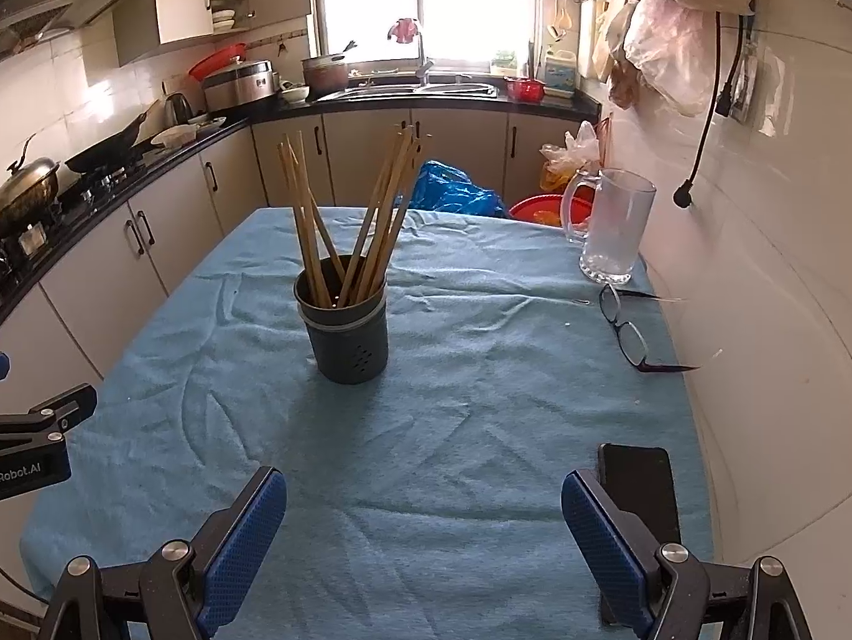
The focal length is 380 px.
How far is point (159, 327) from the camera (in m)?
0.43
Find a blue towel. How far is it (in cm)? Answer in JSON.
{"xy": [425, 597], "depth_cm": 23.8}
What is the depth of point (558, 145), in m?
1.19
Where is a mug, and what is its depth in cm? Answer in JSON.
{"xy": [622, 201], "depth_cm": 39.8}
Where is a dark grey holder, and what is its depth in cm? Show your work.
Pixel: (349, 338)
Edge pixels: (306, 329), (386, 325)
Apparent span = √((386 − 306)² + (329 − 325)²) = 80 px
Physical span ≈ 7.1 cm
Distance = focal length × physical span ÷ apparent span = 380 × 7.1 ÷ 80 = 33.7 cm
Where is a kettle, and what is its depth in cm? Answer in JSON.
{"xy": [176, 106], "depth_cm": 119.3}
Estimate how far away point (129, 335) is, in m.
0.94
